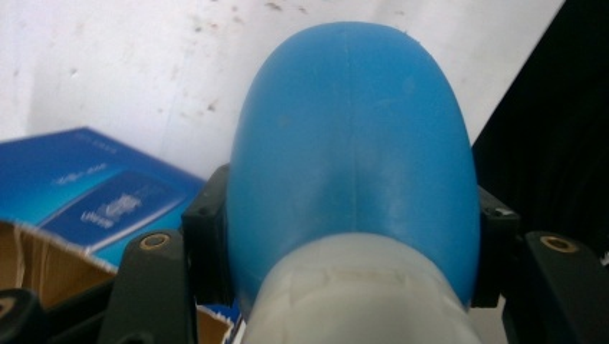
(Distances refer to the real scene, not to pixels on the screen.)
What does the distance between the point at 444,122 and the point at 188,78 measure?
30.1cm

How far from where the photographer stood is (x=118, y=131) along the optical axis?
0.35 metres

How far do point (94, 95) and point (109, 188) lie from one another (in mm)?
135

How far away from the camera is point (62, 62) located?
1.079 ft

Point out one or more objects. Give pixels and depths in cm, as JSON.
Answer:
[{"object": "pale cap", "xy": [359, 294], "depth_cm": 4.9}]

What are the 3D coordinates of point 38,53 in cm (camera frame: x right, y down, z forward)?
(-28.3, -12.6, 32.9)

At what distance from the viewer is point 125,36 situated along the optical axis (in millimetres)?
313

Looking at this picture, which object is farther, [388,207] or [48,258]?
[48,258]

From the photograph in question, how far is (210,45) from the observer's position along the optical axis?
0.31 m

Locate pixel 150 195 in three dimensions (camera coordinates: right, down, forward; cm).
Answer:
(-14.1, 2.1, 28.3)

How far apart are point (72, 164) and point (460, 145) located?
31.6 centimetres

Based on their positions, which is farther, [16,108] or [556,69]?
[556,69]

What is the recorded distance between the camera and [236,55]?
1.007 feet

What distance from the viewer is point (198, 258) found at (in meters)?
0.08

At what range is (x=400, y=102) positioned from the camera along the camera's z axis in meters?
0.07

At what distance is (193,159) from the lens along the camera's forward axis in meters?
0.35

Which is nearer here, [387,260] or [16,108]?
[387,260]

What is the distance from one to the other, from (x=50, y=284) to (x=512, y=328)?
0.31 m
